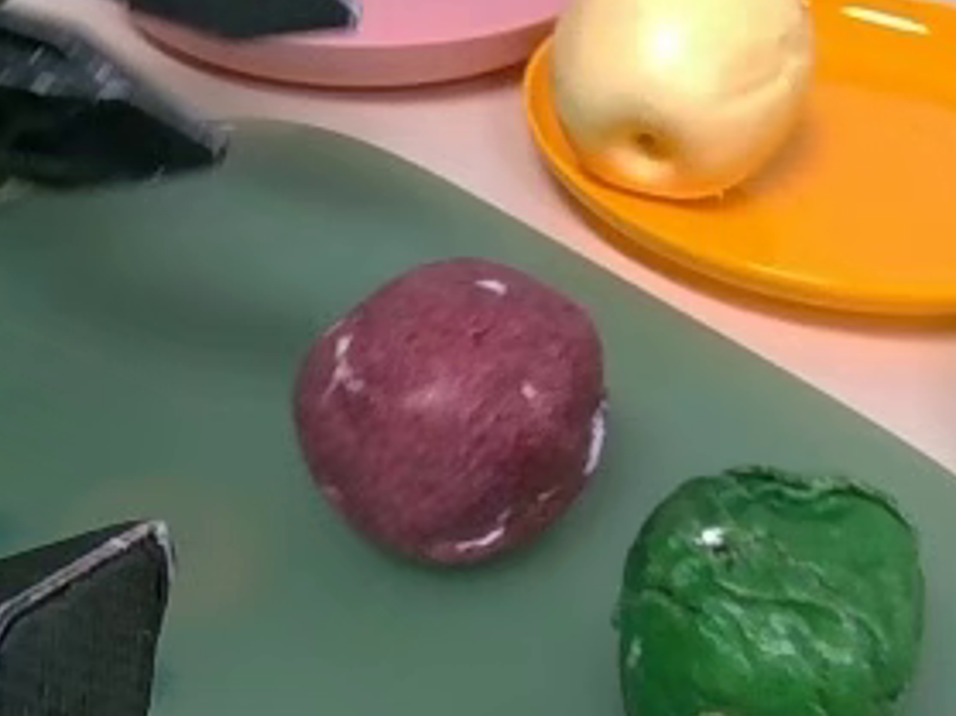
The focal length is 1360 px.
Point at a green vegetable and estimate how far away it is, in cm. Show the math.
Pixel: (769, 621)
Opposite edges: (616, 610), (917, 660)
Apparent size = sqrt((917 - 616)**2 + (660 - 610)**2) = 305 px
Physical size ~ 5.0 cm
Distance = focal length * physical size / apparent size = 1360 * 5.0 / 305 = 22.3 cm
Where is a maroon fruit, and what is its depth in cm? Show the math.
Pixel: (447, 405)
Opposite edges: (348, 519), (566, 301)
Apparent size = sqrt((566 - 348)**2 + (519 - 301)**2) = 308 px
Physical size ~ 6.4 cm
Distance = focal length * physical size / apparent size = 1360 * 6.4 / 308 = 28.3 cm
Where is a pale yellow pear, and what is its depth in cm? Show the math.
Pixel: (683, 49)
Opposite edges: (556, 32), (808, 82)
Apparent size = sqrt((808 - 556)**2 + (82 - 32)**2) = 257 px
Physical size ~ 7.2 cm
Distance = focal length * physical size / apparent size = 1360 * 7.2 / 257 = 38.1 cm
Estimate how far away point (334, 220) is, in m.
0.376
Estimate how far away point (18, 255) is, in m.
0.355
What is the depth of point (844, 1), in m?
0.477
